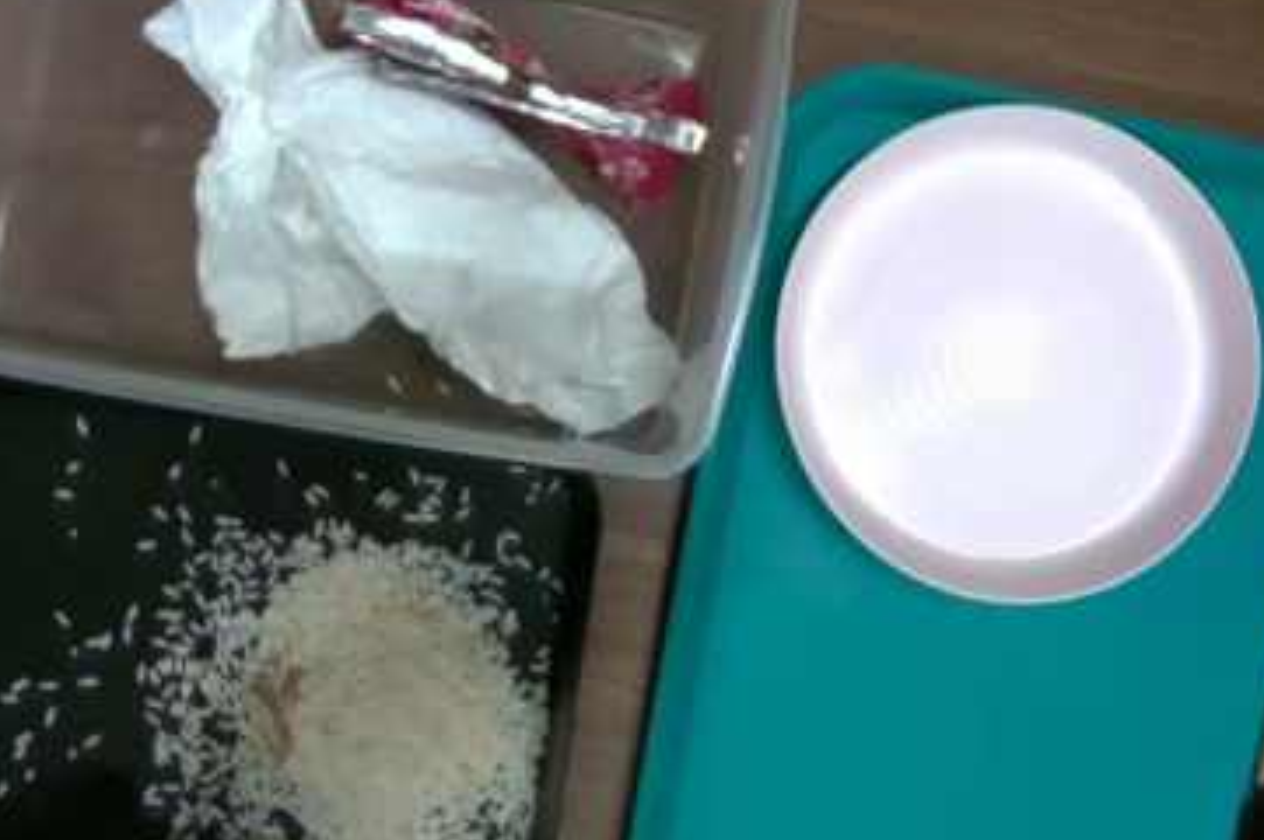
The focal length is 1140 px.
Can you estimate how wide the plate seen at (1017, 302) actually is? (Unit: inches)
Roughly 7.3 in.
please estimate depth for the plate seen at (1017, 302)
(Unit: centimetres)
Close to 44.4 cm.
